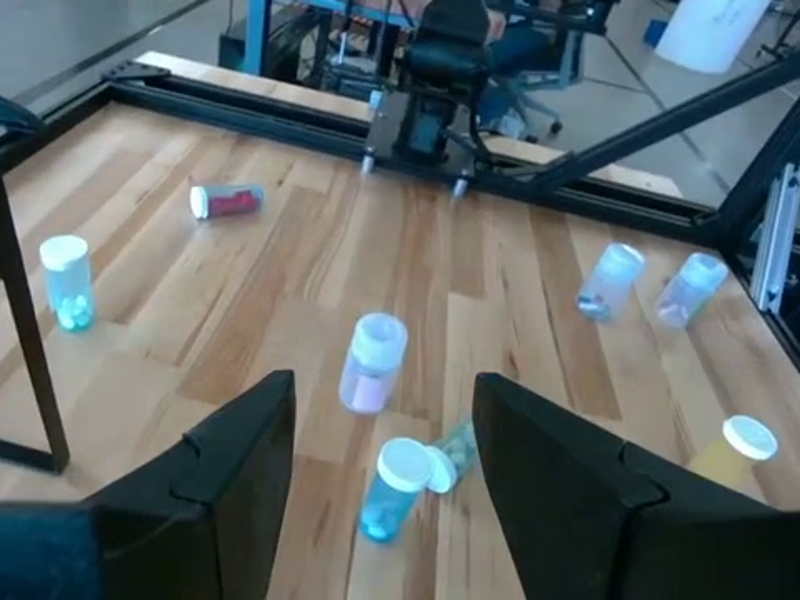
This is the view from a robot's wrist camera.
Input: Teleop here, how wide is the pink-tinted bottle at (x=372, y=362) so I can set the jaws in millimetres?
Output: 32 millimeters
Input: Based on this photo, what's the distance between the light blue bottle at (x=67, y=279) and the greenish bottle at (x=450, y=457) in millimetres?
Output: 258 millimeters
Input: How far does the red-filled bottle at (x=230, y=202) lie from the point of view of this shot in millimetres?
Output: 490 millimeters
